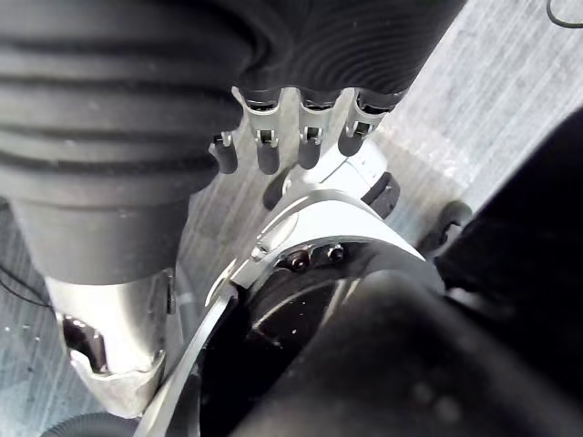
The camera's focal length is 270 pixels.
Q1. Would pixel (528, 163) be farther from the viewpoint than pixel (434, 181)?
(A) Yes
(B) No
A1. (B)

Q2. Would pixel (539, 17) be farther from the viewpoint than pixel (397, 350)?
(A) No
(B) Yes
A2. (B)

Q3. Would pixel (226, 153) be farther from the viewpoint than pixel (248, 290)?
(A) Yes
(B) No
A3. (A)

